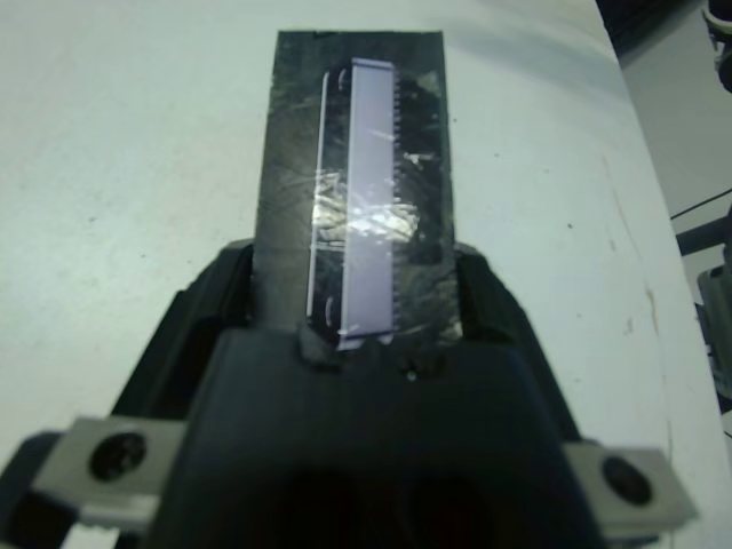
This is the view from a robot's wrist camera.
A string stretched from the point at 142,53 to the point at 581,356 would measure 26.5 cm.
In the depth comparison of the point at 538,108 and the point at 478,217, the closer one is the point at 478,217.
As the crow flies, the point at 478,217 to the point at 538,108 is 12.5 cm.
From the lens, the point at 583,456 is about 5.0 cm away.
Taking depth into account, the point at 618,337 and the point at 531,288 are 6.2 cm apart.
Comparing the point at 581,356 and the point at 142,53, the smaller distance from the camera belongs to the point at 142,53.
